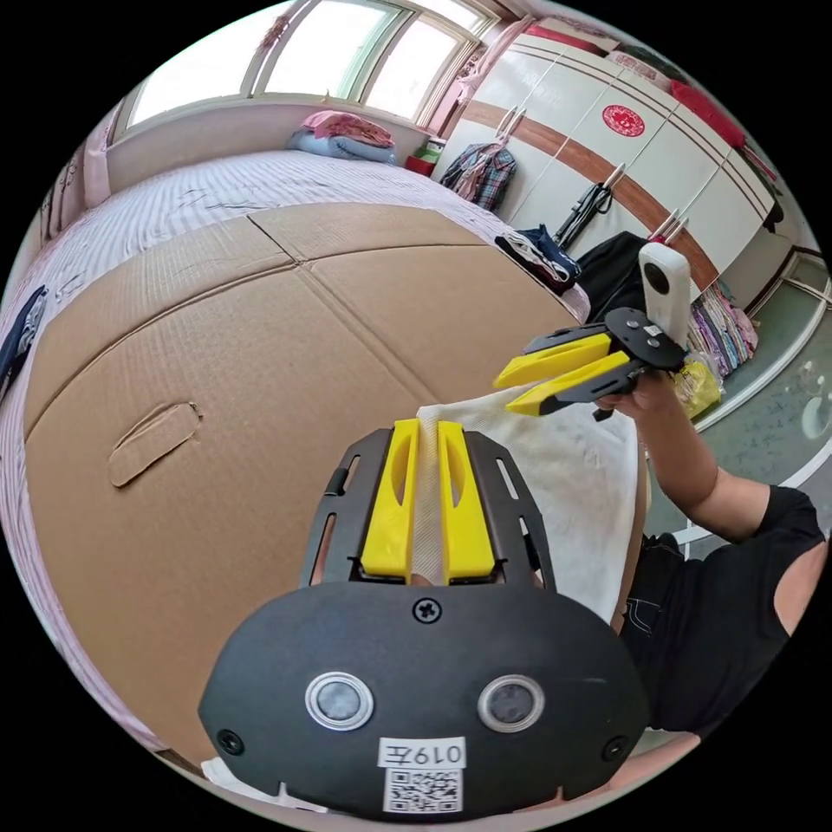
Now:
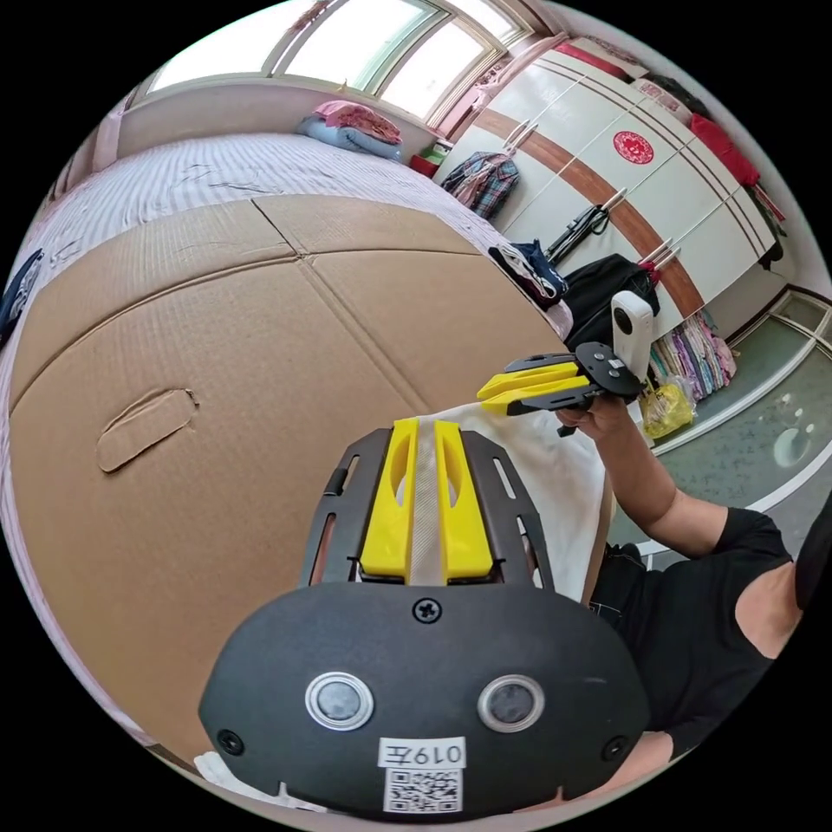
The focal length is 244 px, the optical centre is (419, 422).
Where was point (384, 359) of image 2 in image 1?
[390, 355]
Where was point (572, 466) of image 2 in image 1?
[603, 455]
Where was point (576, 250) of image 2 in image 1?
[584, 232]
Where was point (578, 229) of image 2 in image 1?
[583, 210]
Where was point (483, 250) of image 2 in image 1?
[489, 240]
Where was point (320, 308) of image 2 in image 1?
[320, 312]
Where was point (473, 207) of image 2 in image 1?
[475, 200]
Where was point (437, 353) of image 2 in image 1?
[447, 345]
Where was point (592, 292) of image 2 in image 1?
[606, 273]
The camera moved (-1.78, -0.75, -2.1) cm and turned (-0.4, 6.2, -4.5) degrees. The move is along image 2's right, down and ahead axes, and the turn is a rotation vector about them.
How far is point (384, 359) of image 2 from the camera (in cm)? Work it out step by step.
Same point in image 1: (390, 355)
Lens distortion: small
Without the rotation = (390, 355) rotated by (0.4, -6.2, 4.5) degrees = (368, 349)
Parallax in x = 368 - 384 = -16 px
Pixels from centre = 368 - 419 = -51 px
Depth = (focal length * move right - pixels from centre * move ahead) / parallax = (244 * (-1.78) - (-51) * (-2.1)) / (-16) = (-434.32 - 107.1) / (-16) = -541.42 / (-16) = 33.8 cm
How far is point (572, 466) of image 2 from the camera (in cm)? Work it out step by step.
Same point in image 1: (603, 455)
Lens distortion: too large to triangulate
Estimated depth: about 48.7 cm
